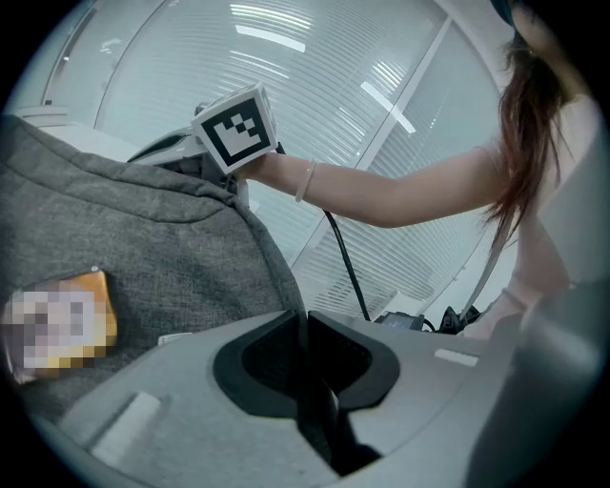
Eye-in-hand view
<question>So how far away from us is point (x=264, y=293) in this picture in meters?</question>
<answer>approximately 0.119 meters</answer>
<question>point (x=346, y=157) or point (x=332, y=182) nearer to camera</question>
<answer>point (x=332, y=182)</answer>
<question>In this photo, does point (x=335, y=148) lie less than 0.7 meters from the point the shot was taken from?</question>
<answer>yes</answer>
<question>What's the distance from my viewpoint to point (x=315, y=292) in meters?</question>
<answer>approximately 0.611 meters</answer>
<question>Verify: point (x=409, y=282) has smaller depth from the camera than point (x=352, y=149).</question>
<answer>no</answer>
